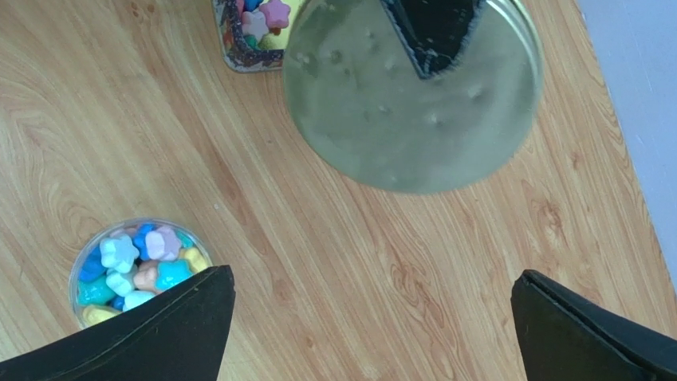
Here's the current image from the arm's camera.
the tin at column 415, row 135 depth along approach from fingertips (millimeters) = 47
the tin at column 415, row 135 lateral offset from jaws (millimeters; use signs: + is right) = 15
